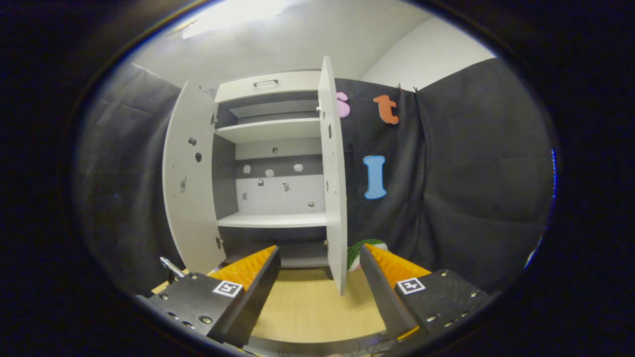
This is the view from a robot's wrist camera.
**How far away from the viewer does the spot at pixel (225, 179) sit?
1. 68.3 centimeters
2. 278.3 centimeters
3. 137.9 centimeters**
1

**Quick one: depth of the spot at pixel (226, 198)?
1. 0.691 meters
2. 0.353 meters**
1

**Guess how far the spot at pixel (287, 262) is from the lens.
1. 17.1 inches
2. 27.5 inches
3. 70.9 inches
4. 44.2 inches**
2

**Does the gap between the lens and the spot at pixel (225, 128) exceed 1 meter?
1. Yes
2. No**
2

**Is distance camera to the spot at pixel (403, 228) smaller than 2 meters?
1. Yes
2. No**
1

